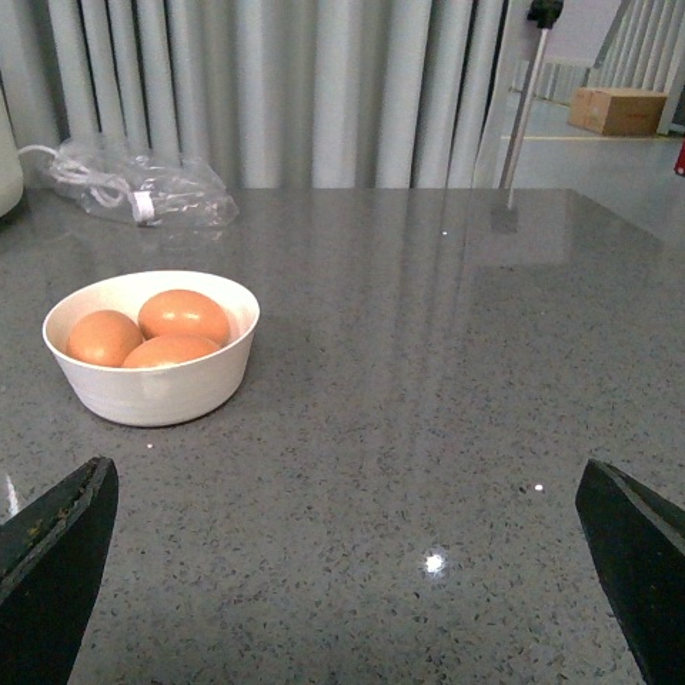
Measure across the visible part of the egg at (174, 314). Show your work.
Physical size ≈ 5.5 cm
Edge pixels: (139, 310), (227, 320)
Size in pixels = √((227 − 139)² + (320 − 310)²) = 89 px
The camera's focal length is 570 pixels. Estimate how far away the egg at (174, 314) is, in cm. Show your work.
Distance from the camera = focal length × physical size ÷ size in pixels = 570 × 5.5 ÷ 89 = 35.2 cm
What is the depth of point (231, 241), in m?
0.57
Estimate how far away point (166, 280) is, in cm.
37.3
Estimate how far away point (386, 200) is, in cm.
69.1
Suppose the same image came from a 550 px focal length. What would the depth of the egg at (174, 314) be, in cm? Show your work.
Distance from the camera = focal length × physical size ÷ size in pixels = 550 × 5.5 ÷ 89 = 34.0 cm
